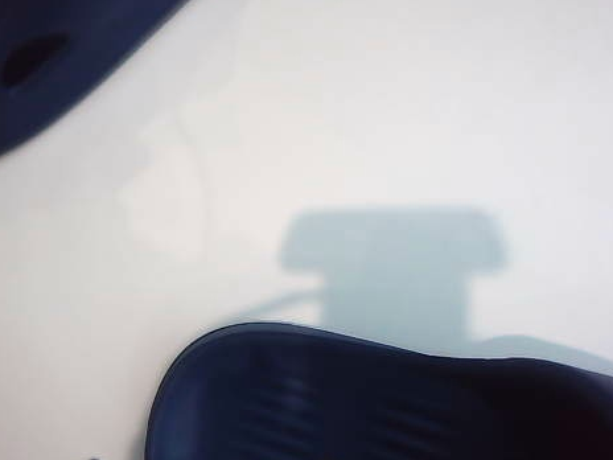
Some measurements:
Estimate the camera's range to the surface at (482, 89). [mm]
Roughly 258mm
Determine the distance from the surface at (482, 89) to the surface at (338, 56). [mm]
Roughly 64mm
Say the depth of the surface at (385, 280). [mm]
Roughly 242mm
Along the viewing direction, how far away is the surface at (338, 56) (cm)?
Roughly 27.5cm
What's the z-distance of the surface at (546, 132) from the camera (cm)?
Roughly 24.7cm
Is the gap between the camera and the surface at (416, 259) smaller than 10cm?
No
